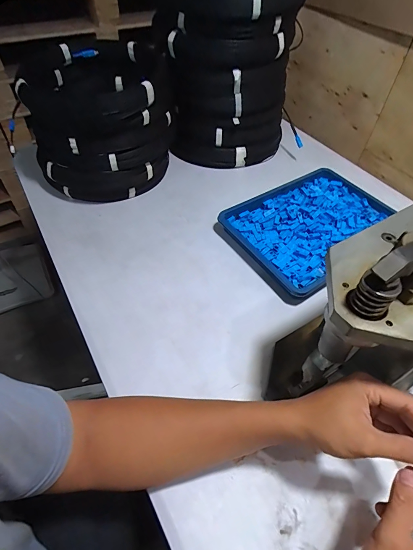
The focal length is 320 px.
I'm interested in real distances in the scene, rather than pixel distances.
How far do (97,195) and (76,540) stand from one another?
1.921 feet

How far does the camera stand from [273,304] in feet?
1.784

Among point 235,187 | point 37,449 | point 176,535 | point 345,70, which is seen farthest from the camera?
point 345,70

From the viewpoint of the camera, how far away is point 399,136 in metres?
0.800

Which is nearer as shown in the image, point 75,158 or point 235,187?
point 75,158

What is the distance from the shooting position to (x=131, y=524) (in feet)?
1.496

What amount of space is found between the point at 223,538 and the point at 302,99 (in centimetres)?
111.0

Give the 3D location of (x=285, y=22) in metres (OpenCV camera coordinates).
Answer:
(0.148, -0.470, 0.601)

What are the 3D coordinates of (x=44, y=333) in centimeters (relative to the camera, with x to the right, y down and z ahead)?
(-65.8, 24.0, 127.7)

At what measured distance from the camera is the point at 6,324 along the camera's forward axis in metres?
1.259

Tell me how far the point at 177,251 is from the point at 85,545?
1.532ft

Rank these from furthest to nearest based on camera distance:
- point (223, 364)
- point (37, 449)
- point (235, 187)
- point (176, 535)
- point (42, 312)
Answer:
1. point (42, 312)
2. point (235, 187)
3. point (223, 364)
4. point (176, 535)
5. point (37, 449)

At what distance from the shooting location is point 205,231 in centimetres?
65.5

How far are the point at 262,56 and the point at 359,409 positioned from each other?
2.121ft

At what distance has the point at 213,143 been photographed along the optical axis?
740mm

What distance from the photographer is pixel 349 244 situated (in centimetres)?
32.8

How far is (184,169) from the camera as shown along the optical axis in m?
0.784

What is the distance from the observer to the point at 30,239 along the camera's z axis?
1516 mm

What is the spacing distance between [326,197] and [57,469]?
65.6 centimetres

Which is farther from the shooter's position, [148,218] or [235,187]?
[235,187]

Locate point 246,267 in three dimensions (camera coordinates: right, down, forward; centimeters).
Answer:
(7.4, -1.3, 58.9)

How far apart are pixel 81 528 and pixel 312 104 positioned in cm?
114.4

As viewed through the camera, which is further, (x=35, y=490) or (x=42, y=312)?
(x=42, y=312)
